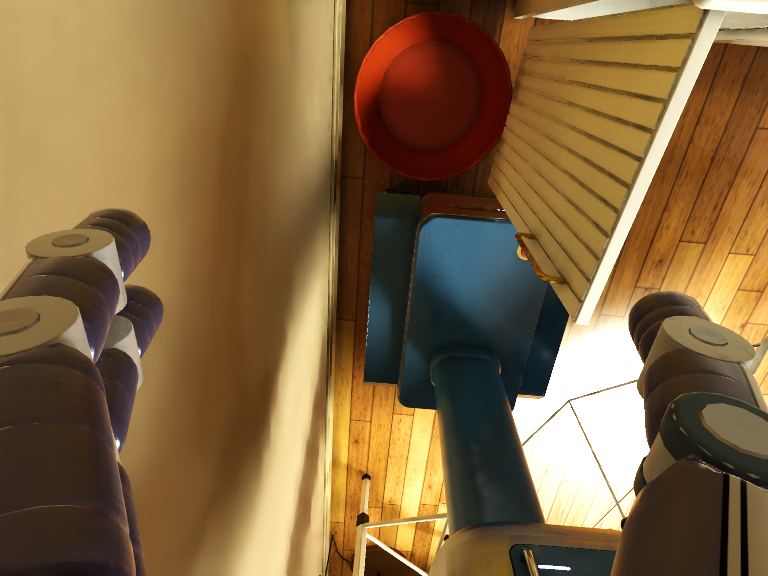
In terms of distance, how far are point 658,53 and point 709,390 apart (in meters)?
0.519

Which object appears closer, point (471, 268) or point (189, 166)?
point (189, 166)

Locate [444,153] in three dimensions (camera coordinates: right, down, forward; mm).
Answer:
(157, -348, 1180)

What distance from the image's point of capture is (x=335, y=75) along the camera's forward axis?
40.38 inches

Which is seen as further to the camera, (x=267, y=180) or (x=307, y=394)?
(x=307, y=394)

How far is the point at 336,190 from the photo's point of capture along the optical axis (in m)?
1.170

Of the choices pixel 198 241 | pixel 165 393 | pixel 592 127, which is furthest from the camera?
pixel 592 127

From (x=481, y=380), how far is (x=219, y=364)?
0.729 meters

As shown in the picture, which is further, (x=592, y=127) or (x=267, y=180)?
(x=592, y=127)

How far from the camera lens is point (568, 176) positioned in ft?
2.135

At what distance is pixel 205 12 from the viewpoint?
13.68 inches

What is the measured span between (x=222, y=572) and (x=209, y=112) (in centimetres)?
48.4

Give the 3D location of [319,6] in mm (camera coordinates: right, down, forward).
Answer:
(-114, -496, 803)

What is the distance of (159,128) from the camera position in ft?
0.965

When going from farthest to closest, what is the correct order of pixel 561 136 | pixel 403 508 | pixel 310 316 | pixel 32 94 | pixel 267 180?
pixel 403 508 → pixel 310 316 → pixel 561 136 → pixel 267 180 → pixel 32 94

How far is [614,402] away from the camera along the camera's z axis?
1.567 m

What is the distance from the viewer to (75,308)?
0.074 metres

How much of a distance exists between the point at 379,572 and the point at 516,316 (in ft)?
5.117

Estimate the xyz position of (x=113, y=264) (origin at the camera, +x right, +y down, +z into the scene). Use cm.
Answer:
(-5.9, -0.5, 10.0)

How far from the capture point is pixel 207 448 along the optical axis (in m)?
0.431

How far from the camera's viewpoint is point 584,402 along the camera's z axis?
61.90 inches

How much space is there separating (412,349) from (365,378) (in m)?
0.208

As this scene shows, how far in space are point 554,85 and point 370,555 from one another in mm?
1967
